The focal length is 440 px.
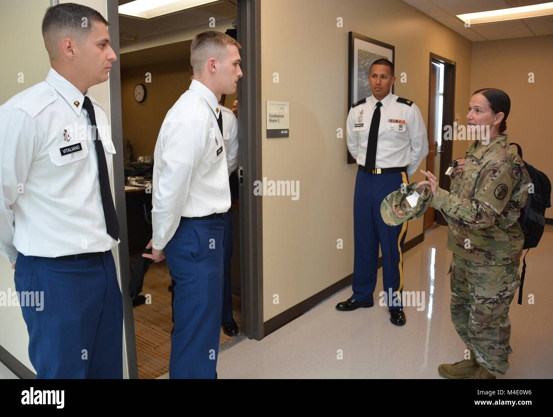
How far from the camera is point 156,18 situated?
16.6ft

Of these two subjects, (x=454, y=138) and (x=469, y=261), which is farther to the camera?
(x=454, y=138)

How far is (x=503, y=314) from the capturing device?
221 centimetres

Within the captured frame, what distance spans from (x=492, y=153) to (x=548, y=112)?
5.39 m

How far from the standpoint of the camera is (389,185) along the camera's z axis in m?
3.32

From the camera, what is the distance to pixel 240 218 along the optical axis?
9.79 feet

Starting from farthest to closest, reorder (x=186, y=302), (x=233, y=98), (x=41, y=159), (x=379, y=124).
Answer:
(x=233, y=98)
(x=379, y=124)
(x=186, y=302)
(x=41, y=159)

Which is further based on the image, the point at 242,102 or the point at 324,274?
the point at 324,274

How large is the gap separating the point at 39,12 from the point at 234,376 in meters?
2.10

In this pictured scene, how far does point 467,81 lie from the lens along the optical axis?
703 cm

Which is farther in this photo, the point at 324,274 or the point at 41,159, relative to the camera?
the point at 324,274

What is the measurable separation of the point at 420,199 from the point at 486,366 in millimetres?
979

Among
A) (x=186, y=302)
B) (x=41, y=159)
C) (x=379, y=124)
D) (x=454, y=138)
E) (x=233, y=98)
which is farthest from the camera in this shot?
(x=454, y=138)

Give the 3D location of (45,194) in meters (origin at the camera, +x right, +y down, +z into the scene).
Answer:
(-0.77, -0.05, 1.46)

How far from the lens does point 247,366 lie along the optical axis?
264cm

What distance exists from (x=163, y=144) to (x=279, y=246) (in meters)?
1.49

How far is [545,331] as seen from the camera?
123 inches

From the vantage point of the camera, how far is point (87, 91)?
71.6 inches

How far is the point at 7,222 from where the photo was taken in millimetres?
1492

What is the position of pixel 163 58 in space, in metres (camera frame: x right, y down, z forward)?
(-1.83, -2.42, 7.03)

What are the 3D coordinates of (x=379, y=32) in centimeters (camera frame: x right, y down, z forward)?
(99, -169, 420)

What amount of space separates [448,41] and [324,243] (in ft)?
13.3

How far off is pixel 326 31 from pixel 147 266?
244 cm
